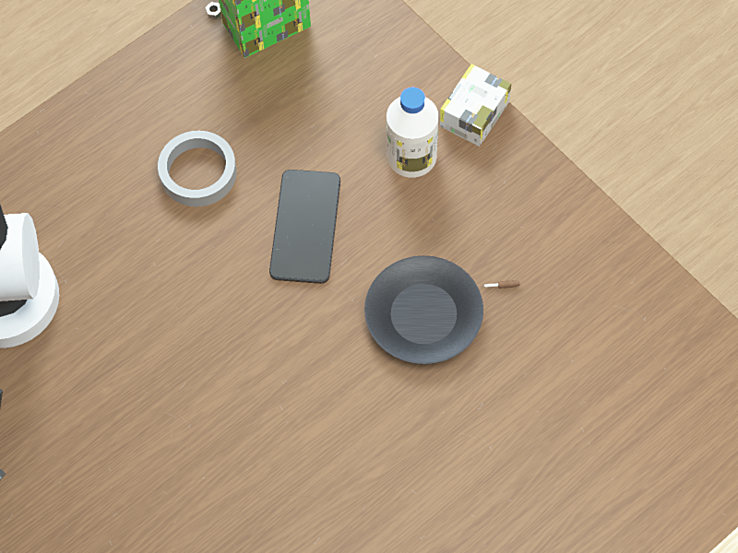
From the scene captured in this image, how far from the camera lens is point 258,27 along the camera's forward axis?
6.768 feet

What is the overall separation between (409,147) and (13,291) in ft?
1.681

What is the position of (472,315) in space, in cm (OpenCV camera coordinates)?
(12.7, 4.8, 192.2)

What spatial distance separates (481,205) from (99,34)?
1418 mm

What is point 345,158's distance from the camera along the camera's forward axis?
80.19 inches

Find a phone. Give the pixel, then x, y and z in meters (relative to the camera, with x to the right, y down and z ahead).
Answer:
(305,227), at (-0.080, -0.062, 1.985)

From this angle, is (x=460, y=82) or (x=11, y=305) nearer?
(x=11, y=305)

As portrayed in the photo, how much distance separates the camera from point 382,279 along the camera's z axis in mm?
1942

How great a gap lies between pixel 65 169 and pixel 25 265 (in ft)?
0.832

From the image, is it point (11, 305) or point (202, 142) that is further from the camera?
point (202, 142)

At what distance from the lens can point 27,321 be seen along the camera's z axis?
75.04 inches

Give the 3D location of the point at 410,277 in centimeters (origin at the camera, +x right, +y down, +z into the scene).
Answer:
(5.2, 0.2, 195.1)

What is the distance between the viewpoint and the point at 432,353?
190.2 centimetres

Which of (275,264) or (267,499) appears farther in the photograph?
(275,264)

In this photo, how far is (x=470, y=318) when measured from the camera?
75.63 inches

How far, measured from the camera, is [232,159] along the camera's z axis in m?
2.011

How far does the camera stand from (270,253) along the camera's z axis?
1979 millimetres

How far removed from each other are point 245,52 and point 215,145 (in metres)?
0.150
